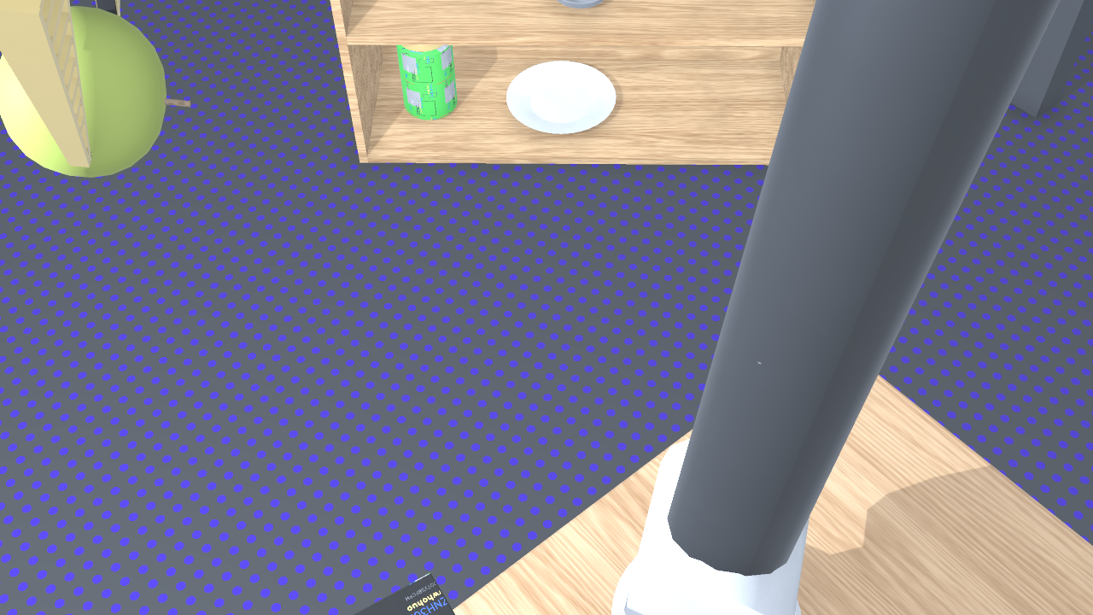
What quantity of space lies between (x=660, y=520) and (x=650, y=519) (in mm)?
15

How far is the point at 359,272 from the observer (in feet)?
5.600

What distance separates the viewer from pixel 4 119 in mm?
461

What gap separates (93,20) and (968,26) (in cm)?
32.5

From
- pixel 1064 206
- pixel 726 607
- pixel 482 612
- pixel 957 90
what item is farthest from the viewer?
pixel 1064 206

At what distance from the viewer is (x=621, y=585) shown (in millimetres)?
704

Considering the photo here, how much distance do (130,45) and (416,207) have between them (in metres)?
1.327

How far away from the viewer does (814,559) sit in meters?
0.750

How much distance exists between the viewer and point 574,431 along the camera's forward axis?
60.32 inches

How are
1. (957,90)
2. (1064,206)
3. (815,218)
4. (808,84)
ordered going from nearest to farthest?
1. (957,90)
2. (808,84)
3. (815,218)
4. (1064,206)

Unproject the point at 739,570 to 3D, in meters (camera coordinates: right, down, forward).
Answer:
(0.094, 0.127, 0.574)

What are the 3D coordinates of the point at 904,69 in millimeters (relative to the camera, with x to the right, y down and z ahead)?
(100, -66, 330)

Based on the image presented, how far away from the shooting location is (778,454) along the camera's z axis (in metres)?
0.490

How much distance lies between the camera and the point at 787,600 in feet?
1.935

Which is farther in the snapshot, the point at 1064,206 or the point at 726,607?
the point at 1064,206

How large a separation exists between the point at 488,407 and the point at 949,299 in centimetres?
66.7

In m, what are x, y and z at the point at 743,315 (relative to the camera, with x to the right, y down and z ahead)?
(0.075, 0.003, 0.450)

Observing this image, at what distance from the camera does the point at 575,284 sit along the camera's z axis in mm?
1689

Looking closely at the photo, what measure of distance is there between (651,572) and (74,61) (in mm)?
359

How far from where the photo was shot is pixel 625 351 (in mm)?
1613

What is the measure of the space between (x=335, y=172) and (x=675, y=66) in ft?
1.938

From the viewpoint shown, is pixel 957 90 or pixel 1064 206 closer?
pixel 957 90
